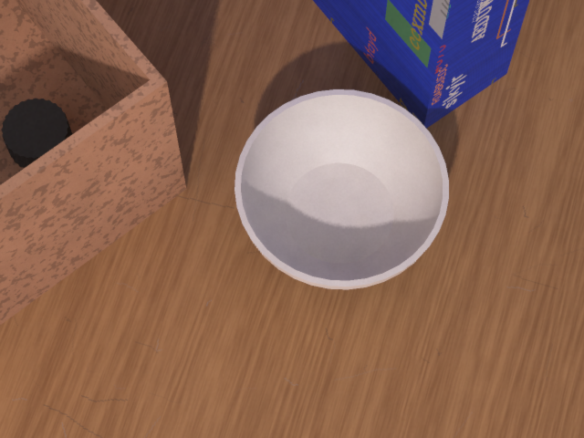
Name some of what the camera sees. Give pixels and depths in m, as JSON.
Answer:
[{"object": "cap", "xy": [34, 130], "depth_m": 0.704}]

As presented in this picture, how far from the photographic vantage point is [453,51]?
65.8cm

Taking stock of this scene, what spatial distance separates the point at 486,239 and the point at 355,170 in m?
0.076

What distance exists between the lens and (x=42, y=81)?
0.734 metres

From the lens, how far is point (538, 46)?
29.34 inches

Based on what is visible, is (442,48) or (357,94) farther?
(357,94)

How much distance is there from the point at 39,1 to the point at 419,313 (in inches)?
9.74

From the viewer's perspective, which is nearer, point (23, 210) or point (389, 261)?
point (23, 210)

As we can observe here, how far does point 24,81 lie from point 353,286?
0.217m

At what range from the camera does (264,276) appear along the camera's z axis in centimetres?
69.7

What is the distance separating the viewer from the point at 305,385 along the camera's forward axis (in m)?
0.675

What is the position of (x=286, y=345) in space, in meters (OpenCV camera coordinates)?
(-0.002, 0.063, 0.683)

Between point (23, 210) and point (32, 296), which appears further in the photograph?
point (32, 296)

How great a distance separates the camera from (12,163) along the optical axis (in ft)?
2.350

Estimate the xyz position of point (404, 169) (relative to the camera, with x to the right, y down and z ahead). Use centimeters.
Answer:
(5.7, -2.5, 70.3)

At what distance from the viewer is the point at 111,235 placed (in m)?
0.695

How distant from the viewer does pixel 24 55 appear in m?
0.740

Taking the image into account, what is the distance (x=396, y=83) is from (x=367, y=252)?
9.2 centimetres
